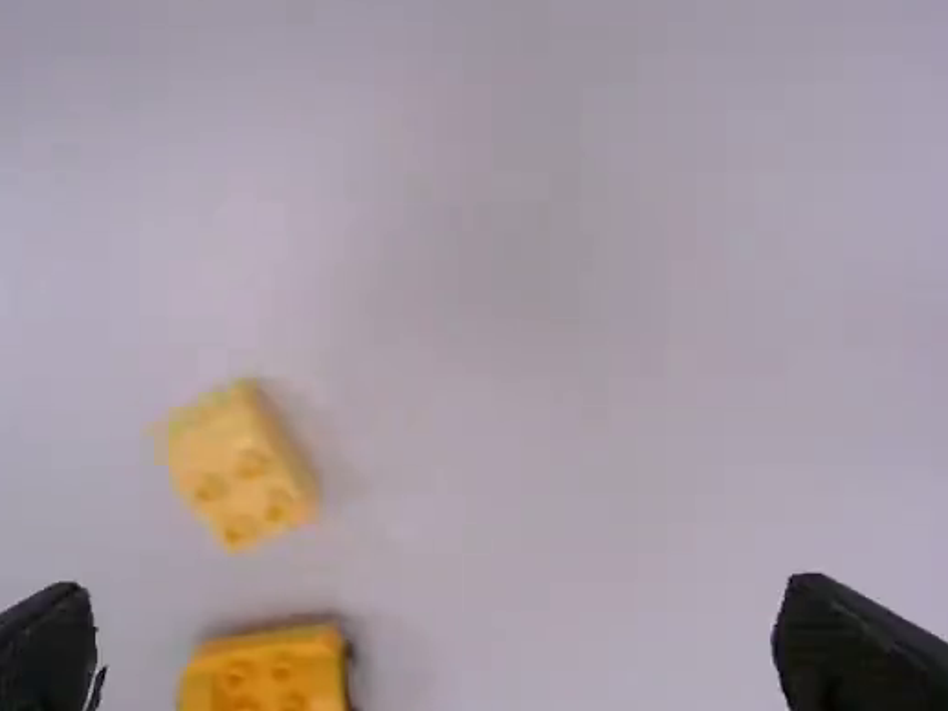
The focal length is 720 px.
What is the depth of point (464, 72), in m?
0.220
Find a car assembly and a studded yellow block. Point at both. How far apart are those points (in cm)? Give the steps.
Car assembly: pixel (279, 708), depth ~ 24.1 cm
Studded yellow block: pixel (241, 464), depth ~ 22.6 cm
Gap in the image plane ~ 8.5 cm
Depth gap = 24.1 - 22.6 = 1.5 cm
Total distance = sqrt(gap in the image plane**2 + depth gap**2) = sqrt(8.5**2 + 1.5**2) = 8.6 cm
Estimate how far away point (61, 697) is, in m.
0.087
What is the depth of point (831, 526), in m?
0.257
